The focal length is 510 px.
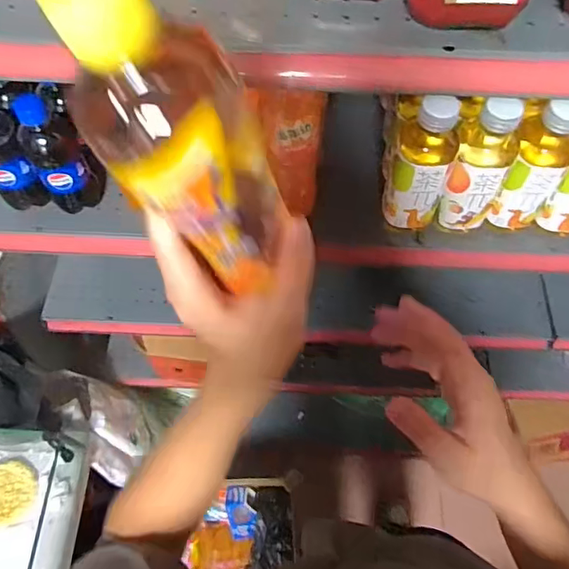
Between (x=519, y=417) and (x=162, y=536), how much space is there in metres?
1.143

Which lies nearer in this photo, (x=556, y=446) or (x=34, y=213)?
(x=34, y=213)

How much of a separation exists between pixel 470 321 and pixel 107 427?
784 millimetres

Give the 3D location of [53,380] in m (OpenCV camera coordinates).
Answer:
(-0.487, 0.204, 1.079)

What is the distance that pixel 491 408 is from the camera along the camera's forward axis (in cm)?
36.9

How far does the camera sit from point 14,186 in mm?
627

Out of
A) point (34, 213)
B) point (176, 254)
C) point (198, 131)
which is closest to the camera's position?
point (198, 131)

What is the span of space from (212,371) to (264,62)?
25.0 cm

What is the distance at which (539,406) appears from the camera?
1285 mm

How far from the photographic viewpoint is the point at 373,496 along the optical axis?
1583mm

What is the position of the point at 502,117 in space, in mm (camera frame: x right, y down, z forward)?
(220, -169, 510)

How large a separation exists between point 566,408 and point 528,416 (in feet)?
0.315

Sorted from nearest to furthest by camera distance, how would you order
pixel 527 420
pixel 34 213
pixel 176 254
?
pixel 176 254 < pixel 34 213 < pixel 527 420

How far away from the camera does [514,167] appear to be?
564 millimetres

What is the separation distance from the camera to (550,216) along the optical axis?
2.024 ft

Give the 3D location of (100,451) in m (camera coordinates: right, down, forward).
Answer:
(-0.374, 0.340, 1.032)

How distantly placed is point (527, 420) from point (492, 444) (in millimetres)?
1077

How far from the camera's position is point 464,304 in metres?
1.035

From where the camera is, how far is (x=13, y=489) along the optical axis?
95.0cm

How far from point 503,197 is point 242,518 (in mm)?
1004

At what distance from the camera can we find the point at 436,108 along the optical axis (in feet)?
1.663

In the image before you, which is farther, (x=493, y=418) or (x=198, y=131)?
(x=493, y=418)

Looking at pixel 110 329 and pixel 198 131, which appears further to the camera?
pixel 110 329
